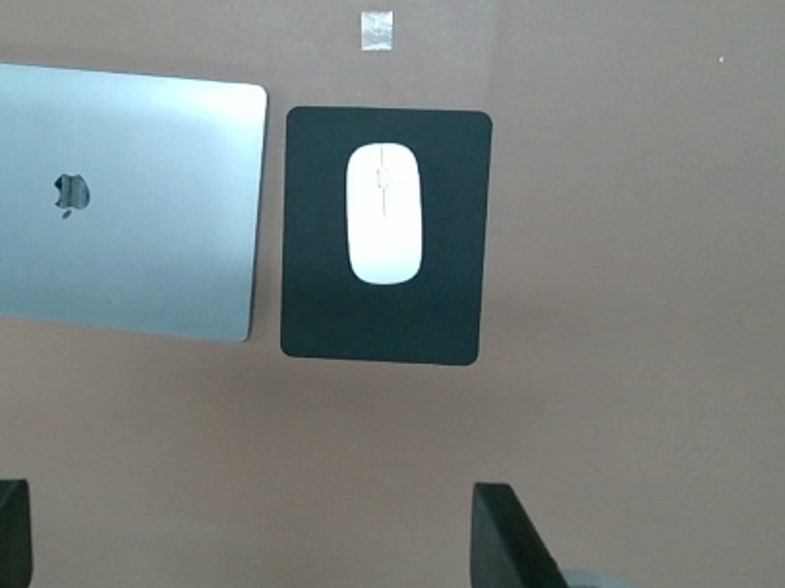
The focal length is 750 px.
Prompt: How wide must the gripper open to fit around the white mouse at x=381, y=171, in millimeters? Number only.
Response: 59

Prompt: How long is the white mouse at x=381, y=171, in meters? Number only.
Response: 0.113

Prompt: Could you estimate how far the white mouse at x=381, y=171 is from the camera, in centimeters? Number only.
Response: 60.0

